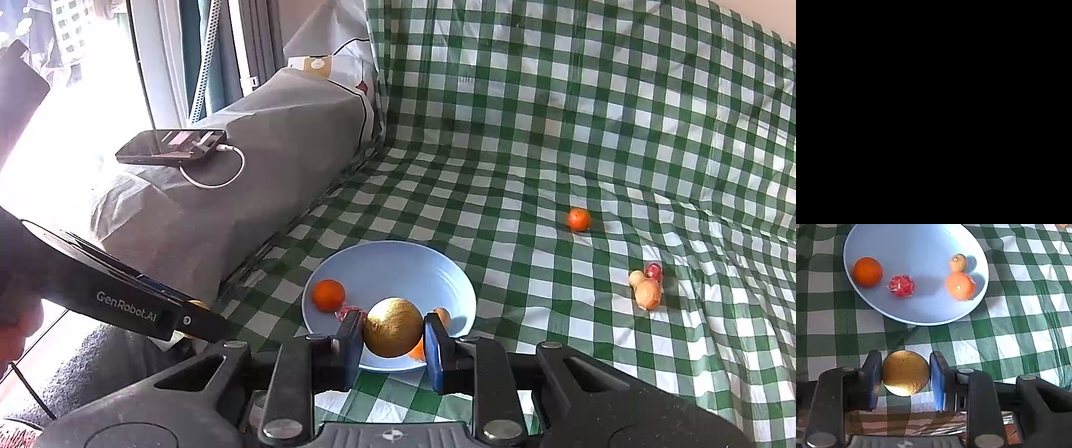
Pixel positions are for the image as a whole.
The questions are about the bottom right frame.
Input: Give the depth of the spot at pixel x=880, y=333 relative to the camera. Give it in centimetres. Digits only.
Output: 32.8
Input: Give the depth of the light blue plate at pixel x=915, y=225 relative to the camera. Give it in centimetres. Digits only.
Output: 39.3
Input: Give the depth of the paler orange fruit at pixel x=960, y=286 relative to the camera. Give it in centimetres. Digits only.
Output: 34.9
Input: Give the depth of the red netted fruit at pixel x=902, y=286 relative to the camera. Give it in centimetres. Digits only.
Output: 33.2
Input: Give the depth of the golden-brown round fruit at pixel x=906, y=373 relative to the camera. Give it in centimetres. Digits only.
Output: 13.7
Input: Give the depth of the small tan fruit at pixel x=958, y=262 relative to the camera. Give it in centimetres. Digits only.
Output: 37.1
